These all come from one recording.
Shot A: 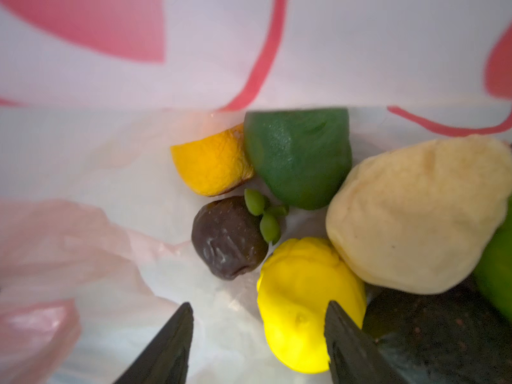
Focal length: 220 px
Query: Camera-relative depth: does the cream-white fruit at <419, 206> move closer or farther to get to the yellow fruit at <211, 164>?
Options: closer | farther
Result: farther
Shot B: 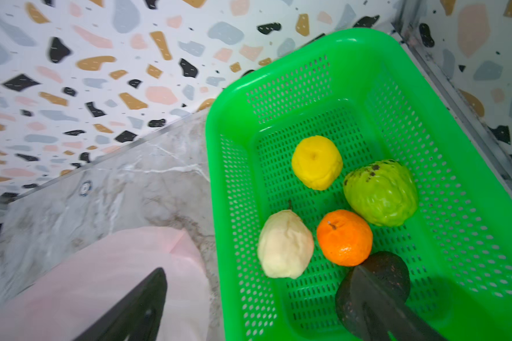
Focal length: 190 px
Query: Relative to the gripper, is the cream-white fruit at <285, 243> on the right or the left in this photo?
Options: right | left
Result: right
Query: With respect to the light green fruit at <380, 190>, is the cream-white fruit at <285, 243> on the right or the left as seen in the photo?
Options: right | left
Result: left
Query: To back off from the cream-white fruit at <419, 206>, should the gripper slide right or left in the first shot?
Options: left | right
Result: left
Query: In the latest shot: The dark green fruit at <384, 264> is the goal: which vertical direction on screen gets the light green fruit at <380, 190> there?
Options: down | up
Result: down
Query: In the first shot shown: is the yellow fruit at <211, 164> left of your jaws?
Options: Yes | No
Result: Yes
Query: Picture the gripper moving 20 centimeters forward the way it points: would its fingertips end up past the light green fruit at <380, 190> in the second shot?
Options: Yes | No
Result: Yes
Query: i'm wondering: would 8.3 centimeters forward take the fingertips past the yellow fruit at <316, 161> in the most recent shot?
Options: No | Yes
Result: No
